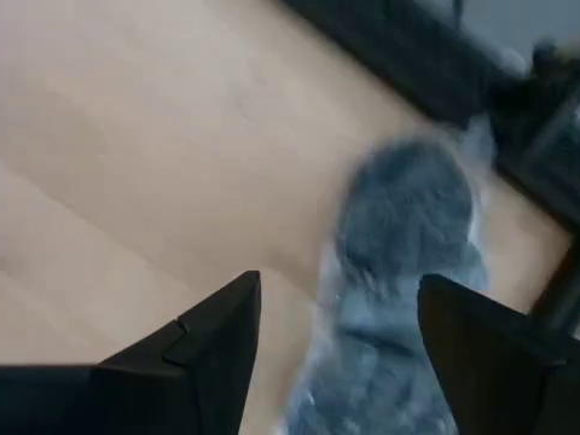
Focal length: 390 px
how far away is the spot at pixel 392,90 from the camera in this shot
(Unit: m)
around 0.238 m
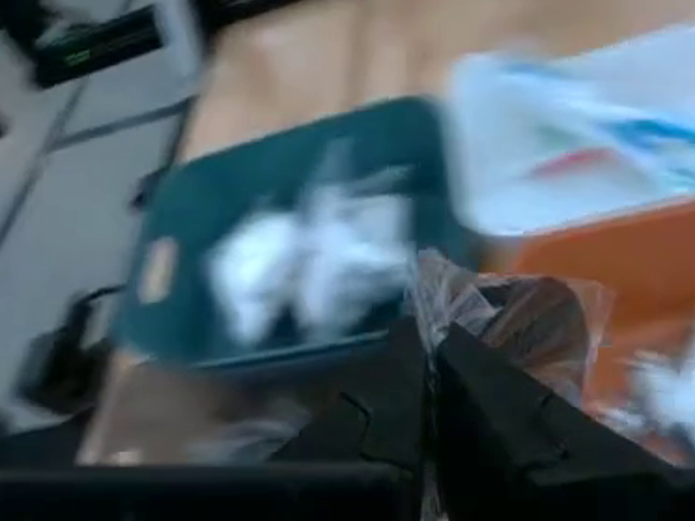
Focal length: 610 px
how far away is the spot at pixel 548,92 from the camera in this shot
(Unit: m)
around 0.343 m
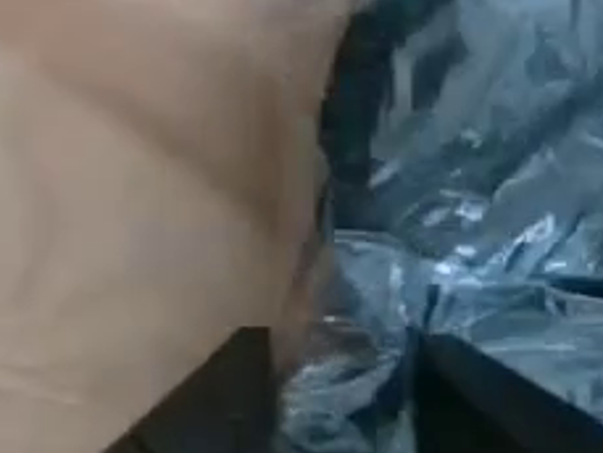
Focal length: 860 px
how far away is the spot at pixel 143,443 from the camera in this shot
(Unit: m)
around 0.072 m
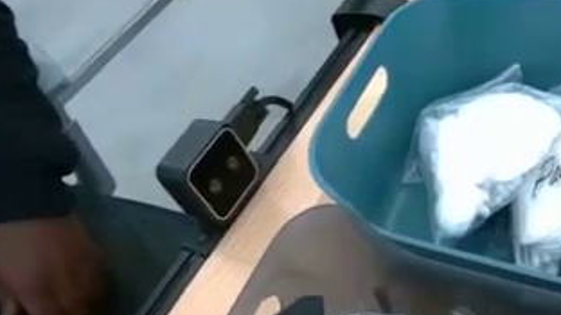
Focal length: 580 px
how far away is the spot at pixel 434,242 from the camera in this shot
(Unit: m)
around 0.297 m
